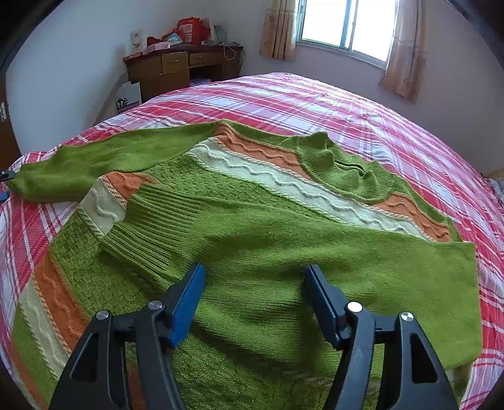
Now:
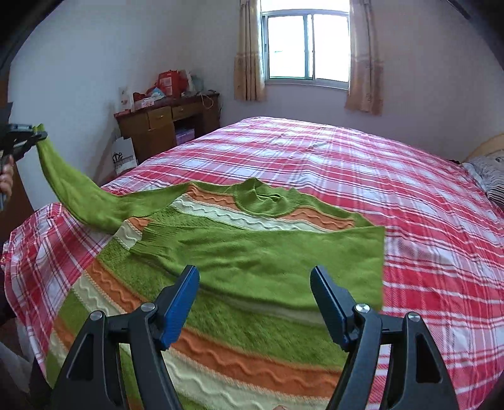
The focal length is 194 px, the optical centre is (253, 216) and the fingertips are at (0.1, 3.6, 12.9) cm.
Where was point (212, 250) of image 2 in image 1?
[282, 268]
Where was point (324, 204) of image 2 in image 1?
[418, 196]
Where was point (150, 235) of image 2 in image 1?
[141, 212]
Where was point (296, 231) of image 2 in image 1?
[406, 235]
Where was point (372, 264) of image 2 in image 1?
[473, 297]
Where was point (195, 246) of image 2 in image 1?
[245, 253]
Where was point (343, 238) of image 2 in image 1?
[450, 256]
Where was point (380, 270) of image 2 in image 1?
[479, 306]
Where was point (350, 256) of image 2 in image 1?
[458, 284]
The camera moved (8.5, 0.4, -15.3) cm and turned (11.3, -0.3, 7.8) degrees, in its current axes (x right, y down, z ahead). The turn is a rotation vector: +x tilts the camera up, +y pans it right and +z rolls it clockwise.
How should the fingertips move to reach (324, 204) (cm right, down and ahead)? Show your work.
In image 1: (418, 196)
Lens distortion: too large to triangulate
Depth ~ 34.3 cm
Right of the camera ~ 13.2 cm
Down from the camera ~ -2.3 cm
From the fingertips = (right, down, depth) - fingertips = (13.2, -2.3, 34.3) - (0.1, 3.6, 12.9) = (13.1, -5.9, 21.4) cm
Between the fingers? no
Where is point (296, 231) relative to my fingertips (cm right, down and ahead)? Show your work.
In image 1: (406, 235)
Lens distortion: too large to triangulate
Depth ~ 28.6 cm
Right of the camera = (x - centre x) * depth / focal length = (296 - 253) * 28.6 / 194 = 6.3 cm
Down from the camera = (y - centre y) * depth / focal length = (231 - 216) * 28.6 / 194 = 2.2 cm
From the fingertips = (right, down, depth) - fingertips = (6.3, 2.2, 28.6) - (0.1, 3.6, 12.9) = (6.2, -1.4, 15.7) cm
Between the fingers? no
